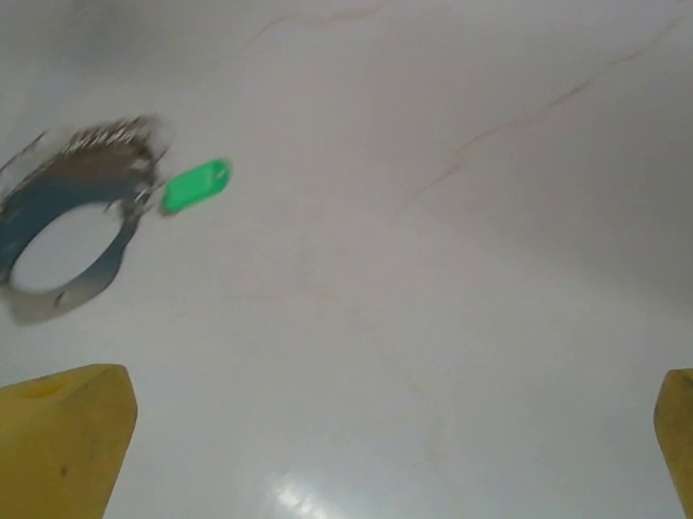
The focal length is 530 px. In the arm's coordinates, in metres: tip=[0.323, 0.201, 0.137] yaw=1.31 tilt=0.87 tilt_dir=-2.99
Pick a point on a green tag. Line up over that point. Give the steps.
Green tag: at (200, 183)
Spot straight below the gripper: (531, 383)
Offset right in the picture: about -0.180 m
Offset up in the picture: about 0.107 m
Picture right, in the arm's axes = (cos(yaw), sin(yaw)) = (cos(1.31), sin(1.31)) = (0.258, 0.966)
Picture up, in the arm's axes = (-sin(yaw), cos(yaw)) = (-0.966, 0.258)
Move = offset right * picture right + offset up * picture up = -0.180 * (0.258, 0.966) + 0.107 * (-0.966, 0.258) = (-0.150, -0.146) m
Target = tip + move = (0.323, 0.201) + (-0.150, -0.146) = (0.173, 0.055) m
Length of the move = sqrt((-0.150)^2 + (-0.146)^2) = 0.209 m
Lined up already (within 0.02 m)? 0.209 >= 0.02, so no
